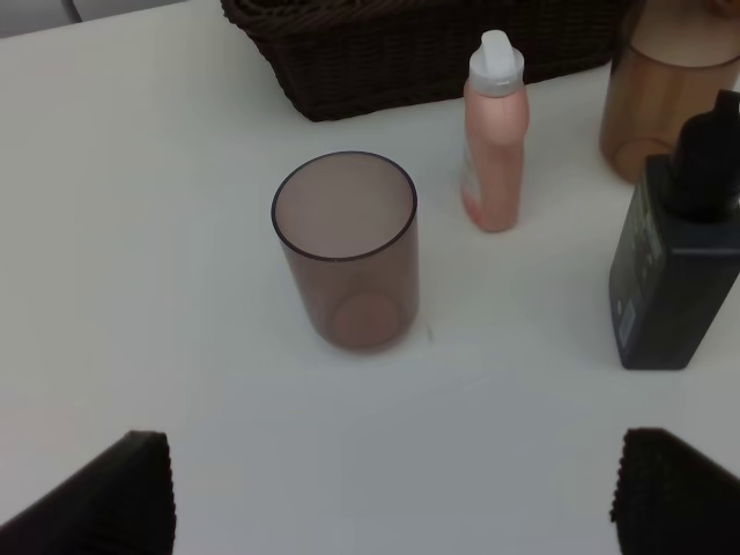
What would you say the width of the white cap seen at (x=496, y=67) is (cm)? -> ~2.7 cm
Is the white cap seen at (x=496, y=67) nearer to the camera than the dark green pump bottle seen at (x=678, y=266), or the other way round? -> the dark green pump bottle
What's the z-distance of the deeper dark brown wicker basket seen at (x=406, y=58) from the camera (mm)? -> ~480 mm
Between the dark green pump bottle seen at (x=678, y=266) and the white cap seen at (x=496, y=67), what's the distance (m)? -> ~0.136 m
